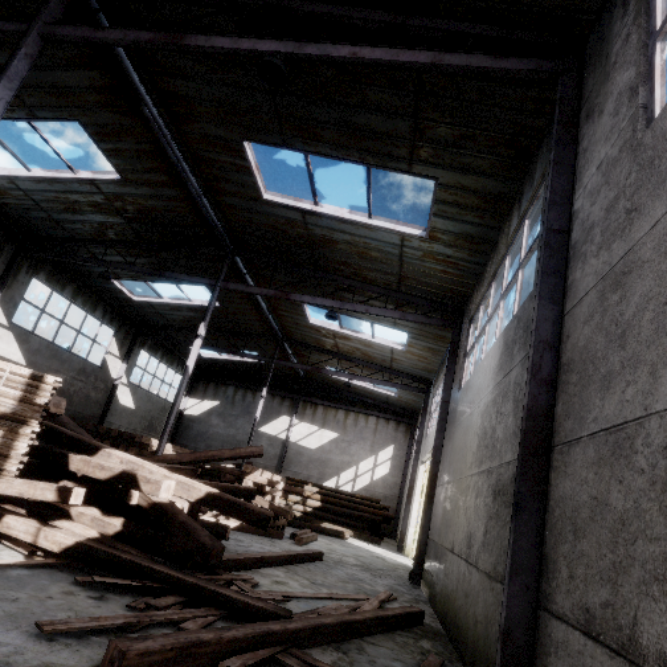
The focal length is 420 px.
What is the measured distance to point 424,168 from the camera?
8.70 m

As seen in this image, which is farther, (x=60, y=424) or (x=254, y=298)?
(x=254, y=298)

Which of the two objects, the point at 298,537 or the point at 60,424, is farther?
the point at 298,537

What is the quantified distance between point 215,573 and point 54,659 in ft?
12.7

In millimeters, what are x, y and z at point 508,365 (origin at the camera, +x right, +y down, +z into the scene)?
(2531, 488, 6094)

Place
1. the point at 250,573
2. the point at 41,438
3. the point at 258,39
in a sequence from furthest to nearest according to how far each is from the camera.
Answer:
the point at 250,573
the point at 41,438
the point at 258,39

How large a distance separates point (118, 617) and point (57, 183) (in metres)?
13.0

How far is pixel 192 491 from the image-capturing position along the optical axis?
660 cm

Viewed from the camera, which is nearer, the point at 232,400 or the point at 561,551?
the point at 561,551

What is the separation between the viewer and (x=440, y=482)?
35.0 ft

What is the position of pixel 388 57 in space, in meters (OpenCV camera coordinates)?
(0.74, -3.68, 5.99)

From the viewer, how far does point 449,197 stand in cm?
917

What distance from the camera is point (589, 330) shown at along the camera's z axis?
3.59 m

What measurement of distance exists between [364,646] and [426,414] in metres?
15.4

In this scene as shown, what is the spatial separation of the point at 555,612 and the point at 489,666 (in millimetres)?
1784

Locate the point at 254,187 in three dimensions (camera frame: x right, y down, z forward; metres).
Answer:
(-2.03, -3.72, 11.23)

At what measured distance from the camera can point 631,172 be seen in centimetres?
347

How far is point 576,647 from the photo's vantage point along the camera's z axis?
2648 mm

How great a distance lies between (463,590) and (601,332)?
178 inches

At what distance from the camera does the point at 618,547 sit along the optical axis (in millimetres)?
2455

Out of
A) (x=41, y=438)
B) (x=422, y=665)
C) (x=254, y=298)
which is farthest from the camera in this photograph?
(x=254, y=298)

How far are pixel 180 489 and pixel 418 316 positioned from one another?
880 centimetres

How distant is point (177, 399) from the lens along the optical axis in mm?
12789
